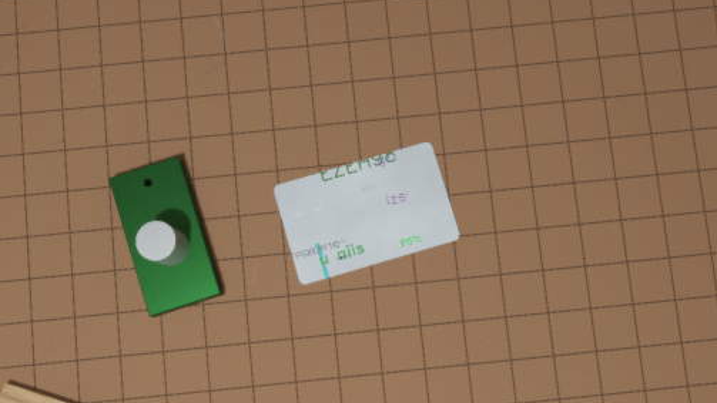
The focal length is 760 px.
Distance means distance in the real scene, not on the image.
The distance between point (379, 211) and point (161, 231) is 0.111 m.
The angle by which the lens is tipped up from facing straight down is 10 degrees.
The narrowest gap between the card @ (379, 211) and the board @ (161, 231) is 0.039 m.
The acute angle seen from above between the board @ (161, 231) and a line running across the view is 72 degrees.
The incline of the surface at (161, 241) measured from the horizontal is 0 degrees.
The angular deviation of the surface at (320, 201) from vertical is 90 degrees.
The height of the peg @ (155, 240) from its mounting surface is 0.028 m.
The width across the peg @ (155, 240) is 0.019 m.
